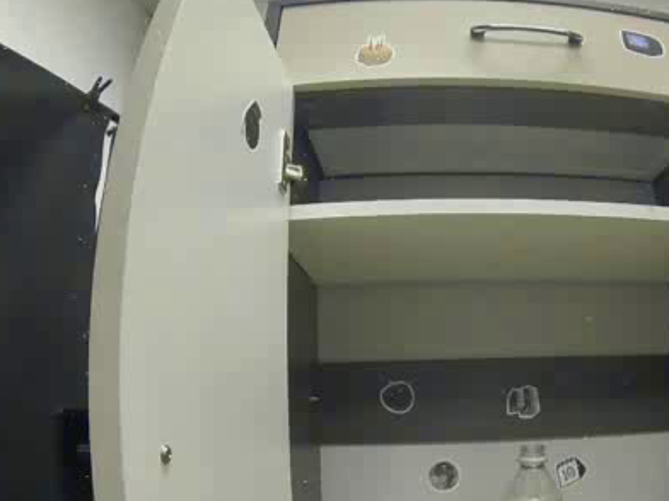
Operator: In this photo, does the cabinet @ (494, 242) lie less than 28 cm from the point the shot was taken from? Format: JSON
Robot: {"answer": false}
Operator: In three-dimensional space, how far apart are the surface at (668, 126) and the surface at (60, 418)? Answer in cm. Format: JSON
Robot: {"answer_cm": 112}
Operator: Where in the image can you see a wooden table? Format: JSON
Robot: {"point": null}
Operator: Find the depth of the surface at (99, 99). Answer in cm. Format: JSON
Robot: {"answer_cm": 121}
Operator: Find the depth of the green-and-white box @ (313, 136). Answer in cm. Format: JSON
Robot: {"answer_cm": null}
